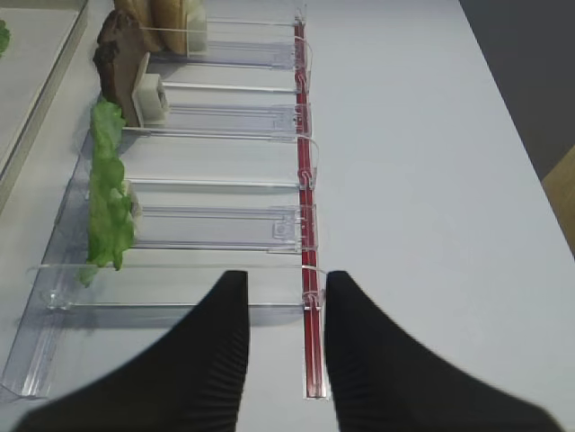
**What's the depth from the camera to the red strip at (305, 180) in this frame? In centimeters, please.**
Depth: 36.3cm.

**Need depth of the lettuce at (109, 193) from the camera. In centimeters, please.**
Estimated at 23.8cm.

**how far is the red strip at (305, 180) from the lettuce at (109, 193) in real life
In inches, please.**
approx 6.6in

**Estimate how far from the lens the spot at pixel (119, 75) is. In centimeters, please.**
The depth is 31.8cm.

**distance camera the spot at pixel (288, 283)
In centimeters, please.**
About 30.6cm.

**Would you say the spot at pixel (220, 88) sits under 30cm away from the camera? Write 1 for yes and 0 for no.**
0

